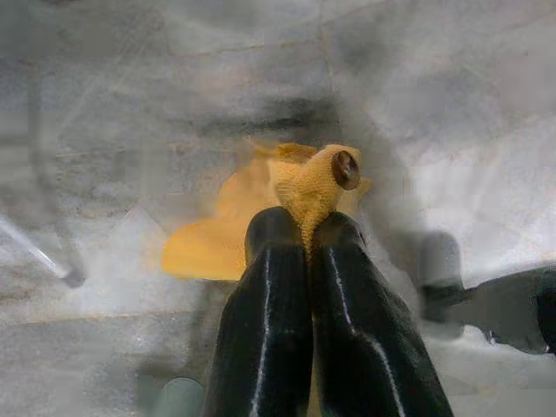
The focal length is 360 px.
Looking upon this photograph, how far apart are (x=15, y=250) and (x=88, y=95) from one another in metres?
0.30

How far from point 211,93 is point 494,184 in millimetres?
539

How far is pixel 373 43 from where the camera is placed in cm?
62.5

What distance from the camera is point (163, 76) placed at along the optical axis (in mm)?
606

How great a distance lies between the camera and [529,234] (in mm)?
635

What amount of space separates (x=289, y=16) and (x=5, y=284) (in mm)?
682

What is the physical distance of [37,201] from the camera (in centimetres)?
60.7

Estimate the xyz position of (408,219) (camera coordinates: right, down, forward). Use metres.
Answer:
(0.234, 0.017, 0.635)

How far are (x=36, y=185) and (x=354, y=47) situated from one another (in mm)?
613

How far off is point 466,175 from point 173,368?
24.83 inches

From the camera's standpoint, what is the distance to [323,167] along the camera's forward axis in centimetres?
9.1

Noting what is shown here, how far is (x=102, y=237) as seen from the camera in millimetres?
613

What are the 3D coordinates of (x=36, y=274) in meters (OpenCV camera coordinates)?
(-0.423, 0.112, 0.606)

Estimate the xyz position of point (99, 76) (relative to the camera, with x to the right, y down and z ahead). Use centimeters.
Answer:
(-31.3, -23.1, 60.2)

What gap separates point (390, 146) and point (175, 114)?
384 mm

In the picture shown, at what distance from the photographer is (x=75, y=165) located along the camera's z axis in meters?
0.61

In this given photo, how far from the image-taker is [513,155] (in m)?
0.64

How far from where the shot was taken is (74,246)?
0.61 meters
